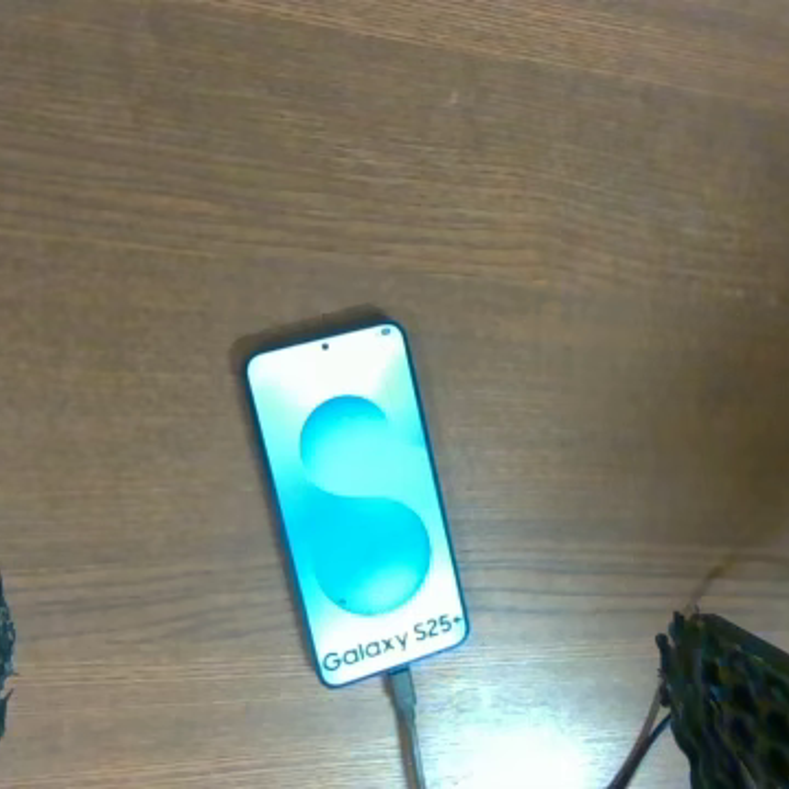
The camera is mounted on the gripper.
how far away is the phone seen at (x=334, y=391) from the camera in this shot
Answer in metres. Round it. About 0.32 m.
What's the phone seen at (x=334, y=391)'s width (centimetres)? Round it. Around 7 cm, I'd say.
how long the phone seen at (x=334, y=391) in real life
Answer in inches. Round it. It comes to about 6 in.
